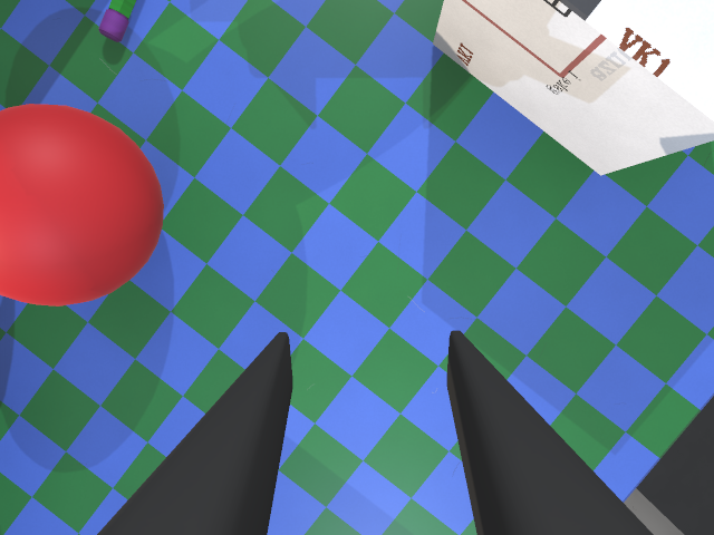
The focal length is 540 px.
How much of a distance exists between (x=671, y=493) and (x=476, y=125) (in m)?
1.22

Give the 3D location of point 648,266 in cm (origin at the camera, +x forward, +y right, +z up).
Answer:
(20.5, 11.2, 0.0)

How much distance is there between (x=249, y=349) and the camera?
214mm

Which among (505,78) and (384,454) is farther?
(384,454)

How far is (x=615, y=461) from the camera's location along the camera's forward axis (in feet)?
0.69

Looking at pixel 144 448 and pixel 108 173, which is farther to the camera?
pixel 144 448

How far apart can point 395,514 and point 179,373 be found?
10.4 centimetres

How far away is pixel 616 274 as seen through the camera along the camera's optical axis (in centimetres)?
20.6

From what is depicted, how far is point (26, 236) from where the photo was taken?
0.15 m

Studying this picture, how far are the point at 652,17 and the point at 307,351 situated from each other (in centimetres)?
15.5

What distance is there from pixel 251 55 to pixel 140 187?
2.92 inches

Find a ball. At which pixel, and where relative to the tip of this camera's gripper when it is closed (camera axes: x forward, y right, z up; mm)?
[71, 205], offset (29, -85, 39)

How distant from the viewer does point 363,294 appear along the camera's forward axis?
0.21 meters

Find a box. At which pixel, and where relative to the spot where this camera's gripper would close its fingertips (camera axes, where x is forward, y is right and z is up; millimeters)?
(594, 70), offset (20, 61, 74)

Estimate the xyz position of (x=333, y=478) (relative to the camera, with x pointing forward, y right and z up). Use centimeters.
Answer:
(21.5, -1.0, -8.5)

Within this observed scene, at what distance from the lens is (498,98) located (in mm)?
205

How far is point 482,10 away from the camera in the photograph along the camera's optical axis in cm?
15.7

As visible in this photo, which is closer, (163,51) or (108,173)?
(108,173)

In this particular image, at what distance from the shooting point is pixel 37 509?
8.70 inches
